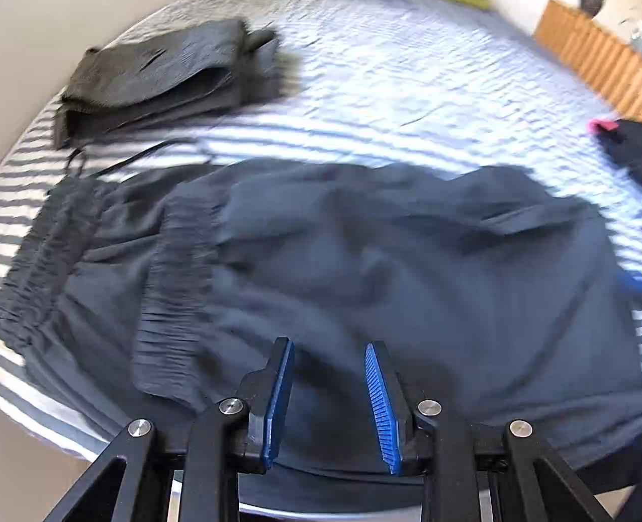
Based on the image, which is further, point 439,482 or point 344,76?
point 344,76

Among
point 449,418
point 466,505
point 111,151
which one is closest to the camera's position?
point 466,505

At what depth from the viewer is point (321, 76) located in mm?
378

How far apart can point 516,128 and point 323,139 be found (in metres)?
0.30

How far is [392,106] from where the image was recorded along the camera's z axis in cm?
35.1

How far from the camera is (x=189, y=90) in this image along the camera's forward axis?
0.29 metres

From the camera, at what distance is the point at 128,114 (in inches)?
11.11

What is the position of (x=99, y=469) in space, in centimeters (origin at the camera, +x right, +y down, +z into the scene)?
(-5.2, 4.8, 4.6)

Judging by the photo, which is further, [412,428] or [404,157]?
[404,157]

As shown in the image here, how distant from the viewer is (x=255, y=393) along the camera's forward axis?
0.08 meters

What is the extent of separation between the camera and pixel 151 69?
0.29 m

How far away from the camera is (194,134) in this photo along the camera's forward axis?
0.975 ft

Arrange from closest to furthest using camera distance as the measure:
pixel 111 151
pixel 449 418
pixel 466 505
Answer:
pixel 466 505, pixel 449 418, pixel 111 151

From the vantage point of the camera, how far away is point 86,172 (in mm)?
265

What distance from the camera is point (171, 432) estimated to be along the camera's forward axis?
2.62 inches

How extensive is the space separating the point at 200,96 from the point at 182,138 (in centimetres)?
5.3

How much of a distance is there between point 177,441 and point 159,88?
35.0 centimetres

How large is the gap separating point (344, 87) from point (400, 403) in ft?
1.29

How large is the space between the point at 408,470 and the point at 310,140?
29.8cm

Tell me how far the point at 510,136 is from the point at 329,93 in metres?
0.26

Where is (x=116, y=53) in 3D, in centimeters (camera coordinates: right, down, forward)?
(-29.4, -29.7, 30.0)

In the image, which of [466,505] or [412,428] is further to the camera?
[412,428]

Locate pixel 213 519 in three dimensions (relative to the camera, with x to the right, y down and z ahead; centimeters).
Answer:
(-2.0, 4.7, 4.0)
